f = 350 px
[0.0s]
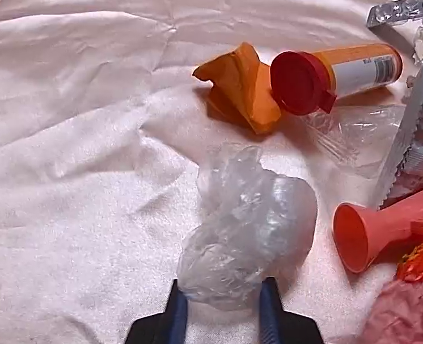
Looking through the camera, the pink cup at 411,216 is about 12.5 cm away.
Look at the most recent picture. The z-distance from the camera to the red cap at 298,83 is 15.5 cm.
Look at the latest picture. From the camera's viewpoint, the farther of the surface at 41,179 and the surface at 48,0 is the surface at 48,0.
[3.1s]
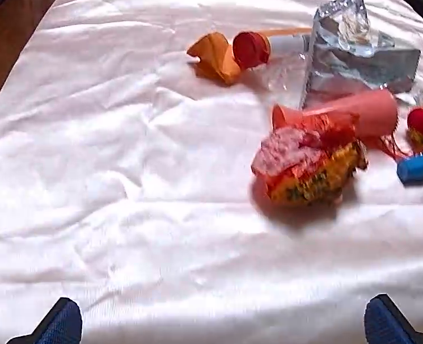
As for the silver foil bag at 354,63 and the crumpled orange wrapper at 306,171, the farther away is the silver foil bag.
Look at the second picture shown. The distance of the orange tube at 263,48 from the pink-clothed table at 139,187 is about 13.9 cm.
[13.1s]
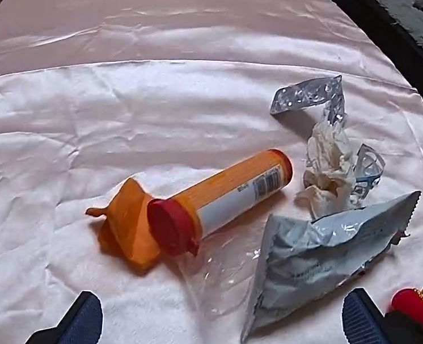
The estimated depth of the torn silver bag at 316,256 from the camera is 15.8 cm.
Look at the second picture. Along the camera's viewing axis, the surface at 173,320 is 15.7 cm out.
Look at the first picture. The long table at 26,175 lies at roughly 14.9 cm from the camera.
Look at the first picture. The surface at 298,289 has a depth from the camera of 13.0 cm.
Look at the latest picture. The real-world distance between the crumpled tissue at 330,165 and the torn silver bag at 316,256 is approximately 7.8 cm.
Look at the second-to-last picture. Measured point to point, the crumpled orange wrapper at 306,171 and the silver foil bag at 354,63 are 11.3 cm apart.
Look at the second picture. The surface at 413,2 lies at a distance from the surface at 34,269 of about 155.9 cm.
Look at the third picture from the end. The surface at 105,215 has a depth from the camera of 14.1 cm.
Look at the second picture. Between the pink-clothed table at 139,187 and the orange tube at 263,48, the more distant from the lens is the orange tube.
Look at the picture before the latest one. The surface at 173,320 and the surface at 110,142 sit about 13.0 cm from each other.
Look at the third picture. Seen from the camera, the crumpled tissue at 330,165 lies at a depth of 21.6 cm.
